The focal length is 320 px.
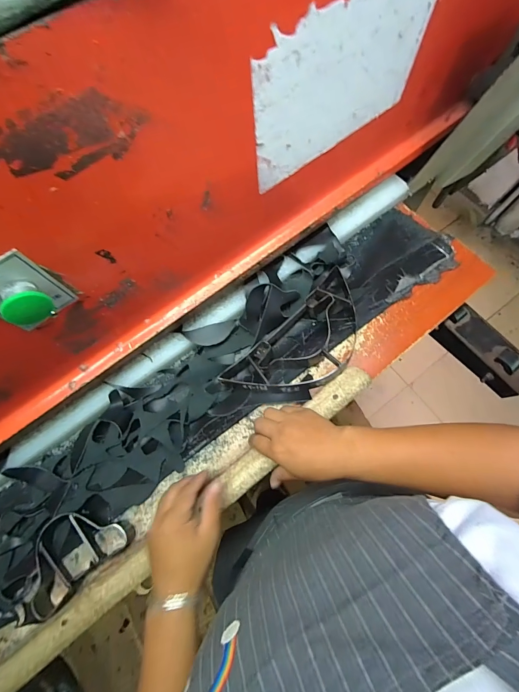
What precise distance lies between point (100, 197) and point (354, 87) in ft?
1.028

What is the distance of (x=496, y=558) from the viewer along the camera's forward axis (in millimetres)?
187

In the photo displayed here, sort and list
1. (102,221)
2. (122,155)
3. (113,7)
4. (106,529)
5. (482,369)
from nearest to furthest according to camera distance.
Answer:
1. (113,7)
2. (122,155)
3. (102,221)
4. (106,529)
5. (482,369)

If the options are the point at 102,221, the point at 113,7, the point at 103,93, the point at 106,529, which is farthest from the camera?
the point at 106,529

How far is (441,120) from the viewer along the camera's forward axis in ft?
1.813

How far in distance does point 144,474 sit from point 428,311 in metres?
0.515

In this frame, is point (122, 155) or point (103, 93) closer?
point (103, 93)

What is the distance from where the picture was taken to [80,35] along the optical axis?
0.181 m

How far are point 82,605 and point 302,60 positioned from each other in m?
0.639

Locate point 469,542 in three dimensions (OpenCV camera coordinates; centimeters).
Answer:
(13.0, 12.1, 20.1)

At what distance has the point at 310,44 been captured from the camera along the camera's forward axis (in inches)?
11.12

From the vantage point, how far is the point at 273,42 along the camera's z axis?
25.9cm

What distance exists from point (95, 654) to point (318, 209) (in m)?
1.468

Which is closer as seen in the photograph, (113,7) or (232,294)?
(113,7)

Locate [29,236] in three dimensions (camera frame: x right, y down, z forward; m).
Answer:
(-0.189, -0.090, 0.258)

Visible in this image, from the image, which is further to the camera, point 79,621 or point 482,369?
point 482,369

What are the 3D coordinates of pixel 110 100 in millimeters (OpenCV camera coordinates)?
(-104, -171, 218)

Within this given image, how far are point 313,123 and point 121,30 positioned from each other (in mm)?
240

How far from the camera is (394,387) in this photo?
1.489 m

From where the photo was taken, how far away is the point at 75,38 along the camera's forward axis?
0.181 metres

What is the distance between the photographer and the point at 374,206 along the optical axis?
1.897ft

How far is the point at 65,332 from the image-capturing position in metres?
0.365

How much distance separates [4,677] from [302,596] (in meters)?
0.406
